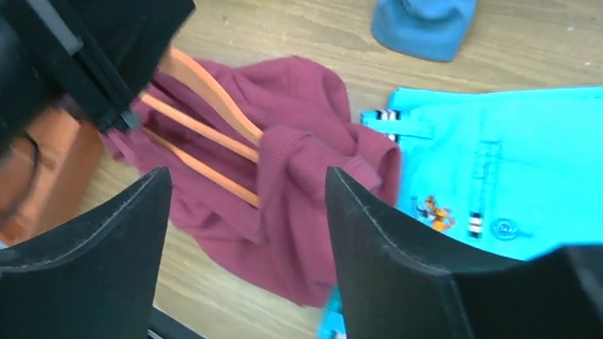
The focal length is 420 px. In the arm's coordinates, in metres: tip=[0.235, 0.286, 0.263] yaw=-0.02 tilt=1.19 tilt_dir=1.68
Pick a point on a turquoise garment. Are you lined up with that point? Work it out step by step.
Turquoise garment: at (509, 159)
Where the gripper would land if it went straight down: (312, 205)
Offset right in the picture ≈ 0.132 m
Offset up in the picture ≈ 0.038 m
Picture right, in the arm's axes = (cos(yaw), sin(yaw)) = (cos(-0.02), sin(-0.02)) = (1.000, -0.020)
Picture up, in the arm's axes = (-sin(yaw), cos(yaw)) = (0.020, 1.000)
Move = offset right × picture right + offset up × picture up = 0.132 × (1.000, -0.020) + 0.038 × (0.020, 1.000) = (0.133, 0.035) m
Target = tip + move = (0.235, 0.286) + (0.133, 0.035) = (0.368, 0.321) m
Distance to move = √(0.133² + 0.035²) = 0.138 m
Lined up (within 0.02 m)? 0.138 ≥ 0.02, so no
